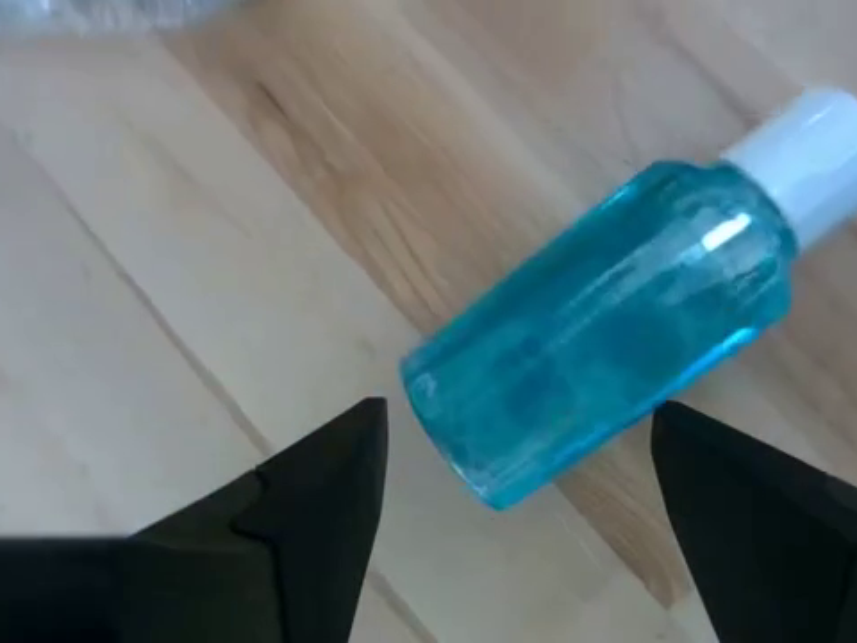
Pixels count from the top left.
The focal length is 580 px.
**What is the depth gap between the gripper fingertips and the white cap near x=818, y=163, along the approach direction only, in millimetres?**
8 mm

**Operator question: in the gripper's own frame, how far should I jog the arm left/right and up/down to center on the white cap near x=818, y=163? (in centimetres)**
5.1 cm to the right, 4.7 cm up

